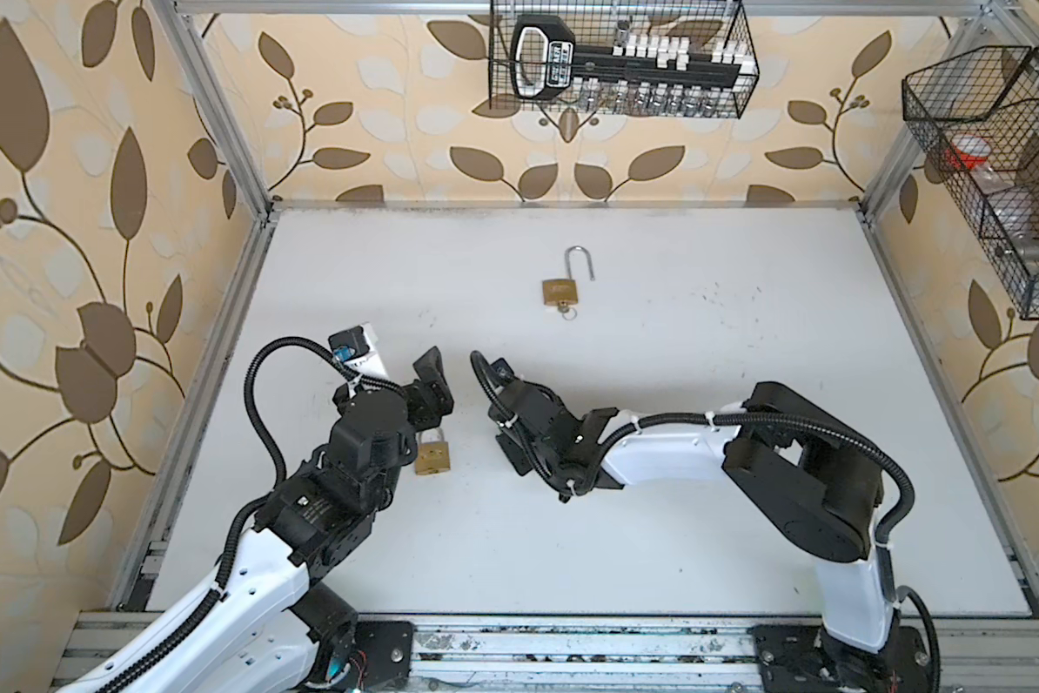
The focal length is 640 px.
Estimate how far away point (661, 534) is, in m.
0.845
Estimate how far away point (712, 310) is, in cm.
108.0
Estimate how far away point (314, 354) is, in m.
0.664
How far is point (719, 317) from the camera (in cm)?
106.4
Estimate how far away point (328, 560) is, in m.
0.559
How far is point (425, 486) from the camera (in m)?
0.894
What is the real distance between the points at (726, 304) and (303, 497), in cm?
75.5
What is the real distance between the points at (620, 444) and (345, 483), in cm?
26.5
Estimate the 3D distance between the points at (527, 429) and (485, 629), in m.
0.269
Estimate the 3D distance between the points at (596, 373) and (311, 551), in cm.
55.2
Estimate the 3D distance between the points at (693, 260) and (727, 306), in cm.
10.4
